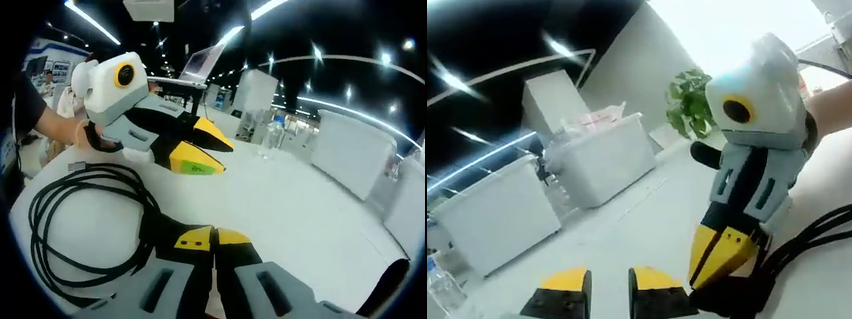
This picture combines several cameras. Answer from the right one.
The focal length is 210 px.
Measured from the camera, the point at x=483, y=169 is 12.1 feet away.
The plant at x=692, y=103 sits 2.9 feet from the camera.
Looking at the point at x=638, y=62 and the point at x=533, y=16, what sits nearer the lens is the point at x=533, y=16.
